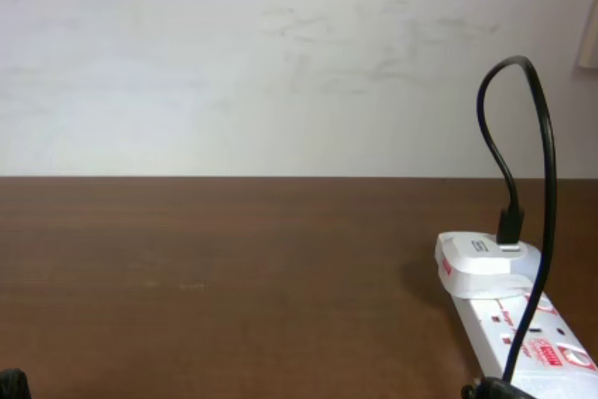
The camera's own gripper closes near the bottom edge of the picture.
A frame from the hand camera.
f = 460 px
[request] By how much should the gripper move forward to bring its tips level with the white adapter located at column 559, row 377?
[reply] 5.8 in
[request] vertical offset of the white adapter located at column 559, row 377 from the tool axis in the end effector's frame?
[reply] 5.1 in down
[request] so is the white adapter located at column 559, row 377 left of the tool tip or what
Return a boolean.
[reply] false
